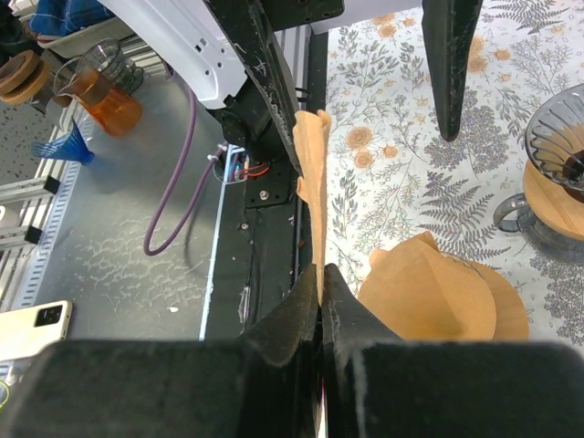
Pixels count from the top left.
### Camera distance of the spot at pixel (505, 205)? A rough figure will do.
approximately 43 cm

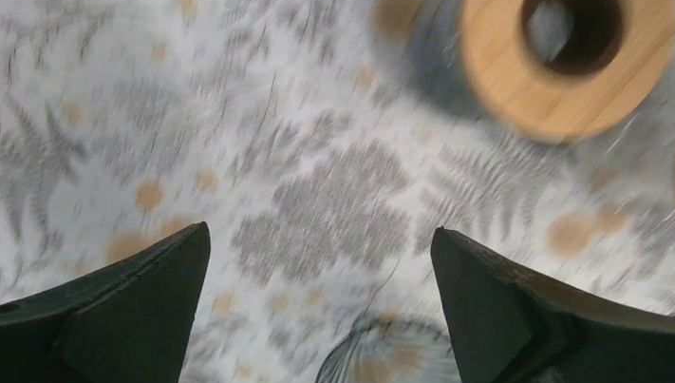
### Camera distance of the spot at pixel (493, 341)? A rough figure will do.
approximately 10 cm

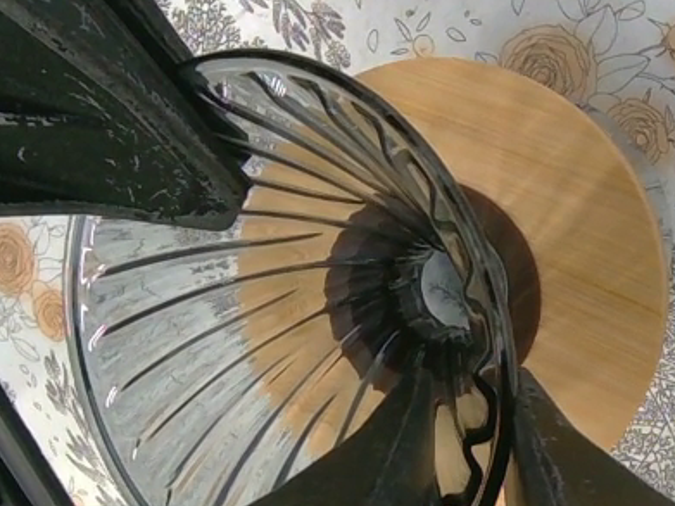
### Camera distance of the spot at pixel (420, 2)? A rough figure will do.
approximately 30 cm

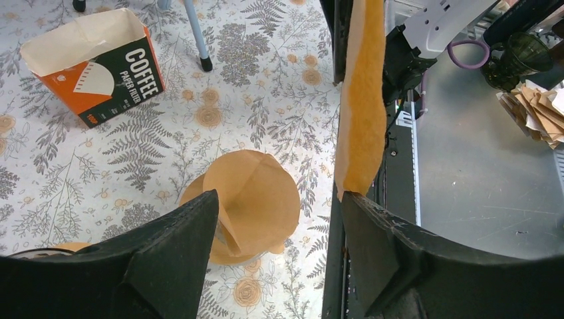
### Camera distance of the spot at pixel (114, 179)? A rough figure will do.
approximately 43 cm

